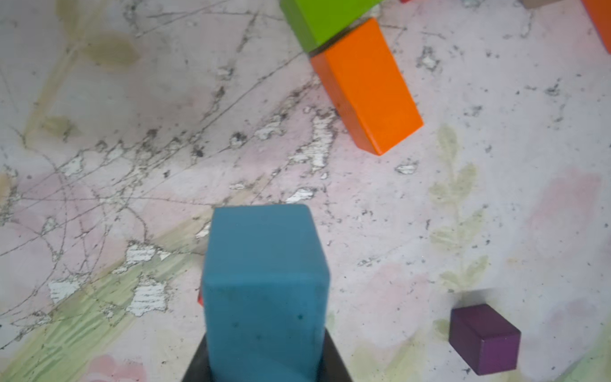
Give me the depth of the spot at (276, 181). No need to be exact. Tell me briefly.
About 0.19 m.

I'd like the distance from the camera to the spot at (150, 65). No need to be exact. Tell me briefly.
0.15 m or so.

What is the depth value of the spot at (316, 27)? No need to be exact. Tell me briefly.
Close to 0.14 m.

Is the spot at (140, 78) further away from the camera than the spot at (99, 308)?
no

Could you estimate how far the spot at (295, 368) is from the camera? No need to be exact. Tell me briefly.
Estimated at 0.08 m.

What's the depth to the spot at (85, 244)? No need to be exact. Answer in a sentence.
I'd say 0.17 m.

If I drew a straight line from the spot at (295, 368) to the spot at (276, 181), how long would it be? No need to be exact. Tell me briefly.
Somewhere around 0.12 m.

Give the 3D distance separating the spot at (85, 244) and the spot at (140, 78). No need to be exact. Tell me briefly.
Somewhere around 0.10 m.

